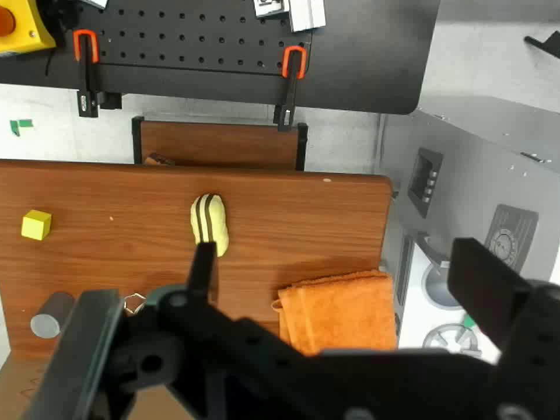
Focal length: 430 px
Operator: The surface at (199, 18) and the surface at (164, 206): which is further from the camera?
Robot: the surface at (164, 206)
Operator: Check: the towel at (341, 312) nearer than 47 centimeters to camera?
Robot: no
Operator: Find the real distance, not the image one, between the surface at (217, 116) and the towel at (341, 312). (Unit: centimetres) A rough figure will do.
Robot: 80 centimeters
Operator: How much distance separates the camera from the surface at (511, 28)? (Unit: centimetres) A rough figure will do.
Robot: 122 centimeters
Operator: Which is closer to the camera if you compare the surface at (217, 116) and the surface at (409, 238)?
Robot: the surface at (409, 238)
